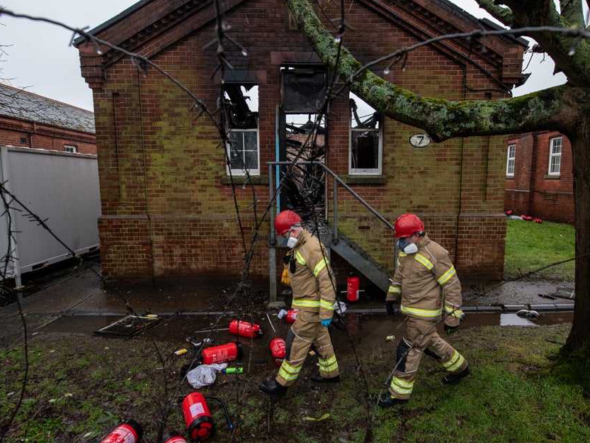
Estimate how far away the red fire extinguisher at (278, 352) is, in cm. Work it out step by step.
Opposite edges: (277, 337), (277, 364)
True size ≈ 33.2 cm
Apparent size = 364 − 337 = 27 px
Focal length ≈ 380 px
Distance from the camera = focal length × true size ÷ apparent size = 380 × 33.2 ÷ 27 = 467.3 cm
